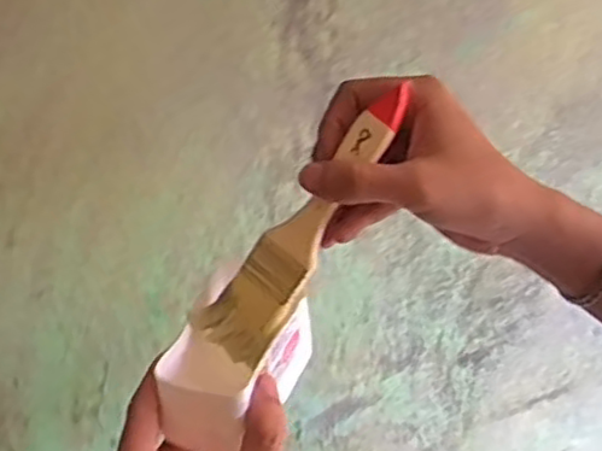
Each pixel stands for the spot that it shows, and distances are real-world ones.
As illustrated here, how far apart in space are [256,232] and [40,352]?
0.20 meters

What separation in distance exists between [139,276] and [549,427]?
0.65 metres

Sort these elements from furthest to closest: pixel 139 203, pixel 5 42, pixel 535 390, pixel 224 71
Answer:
pixel 535 390 → pixel 139 203 → pixel 224 71 → pixel 5 42

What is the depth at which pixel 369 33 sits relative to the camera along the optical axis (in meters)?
0.55

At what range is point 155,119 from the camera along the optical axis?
54.4 cm

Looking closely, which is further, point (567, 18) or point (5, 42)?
point (567, 18)

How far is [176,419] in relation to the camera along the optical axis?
42.0 centimetres

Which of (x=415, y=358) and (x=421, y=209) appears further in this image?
(x=415, y=358)

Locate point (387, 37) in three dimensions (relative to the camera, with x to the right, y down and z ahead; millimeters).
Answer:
(62, -133, 554)

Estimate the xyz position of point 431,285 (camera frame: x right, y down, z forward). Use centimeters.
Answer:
(12.6, 5.8, 75.6)

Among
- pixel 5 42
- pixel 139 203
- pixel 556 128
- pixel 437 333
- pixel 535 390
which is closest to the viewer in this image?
pixel 5 42

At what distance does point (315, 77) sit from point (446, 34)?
0.333 feet

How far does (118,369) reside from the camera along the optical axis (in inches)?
27.06

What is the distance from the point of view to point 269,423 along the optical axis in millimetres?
391

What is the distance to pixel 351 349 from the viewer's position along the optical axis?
78.1 cm

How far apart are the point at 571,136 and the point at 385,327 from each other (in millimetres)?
253

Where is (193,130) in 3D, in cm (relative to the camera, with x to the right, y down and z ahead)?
(-7.7, -6.7, 55.8)

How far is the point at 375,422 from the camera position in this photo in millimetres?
880

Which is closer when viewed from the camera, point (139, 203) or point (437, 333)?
point (139, 203)

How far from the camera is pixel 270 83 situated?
549 mm

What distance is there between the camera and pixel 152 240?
61.1 centimetres

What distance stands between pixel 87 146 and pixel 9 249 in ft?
0.33

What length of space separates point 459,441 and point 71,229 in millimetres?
604
